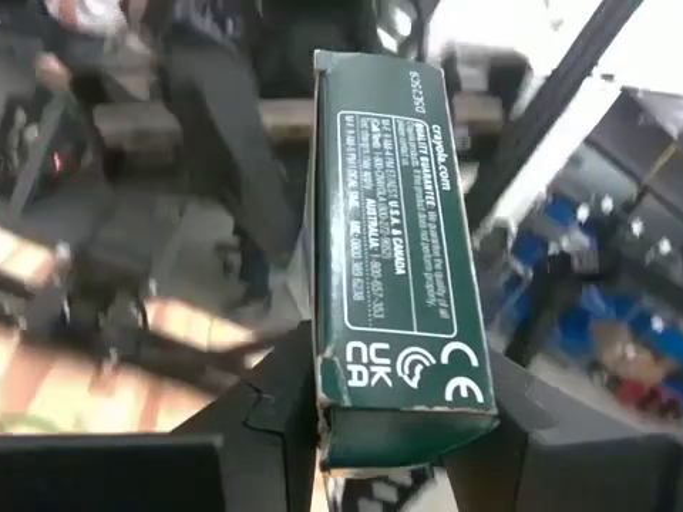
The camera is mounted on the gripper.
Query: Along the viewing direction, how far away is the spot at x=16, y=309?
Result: 0.55 m from the camera.
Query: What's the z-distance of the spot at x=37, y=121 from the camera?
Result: Looks like 2.13 m.
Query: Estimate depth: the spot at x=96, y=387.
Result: 0.54 m.
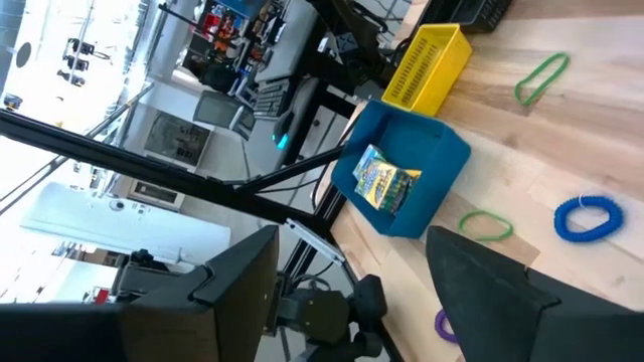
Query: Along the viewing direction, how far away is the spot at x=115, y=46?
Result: 4.10 m from the camera.
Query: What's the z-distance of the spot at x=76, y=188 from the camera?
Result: Looks like 3.59 m.
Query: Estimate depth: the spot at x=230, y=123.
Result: 3.30 m.
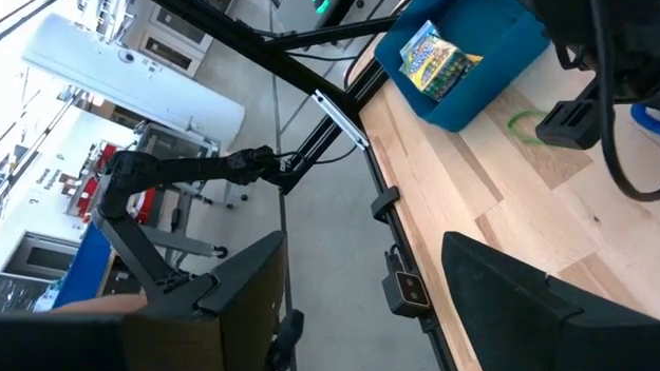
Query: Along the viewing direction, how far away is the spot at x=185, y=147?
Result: 3.55 m from the camera.
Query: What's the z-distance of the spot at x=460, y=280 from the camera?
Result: Looks like 0.09 m.
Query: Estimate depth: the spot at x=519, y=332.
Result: 0.07 m.
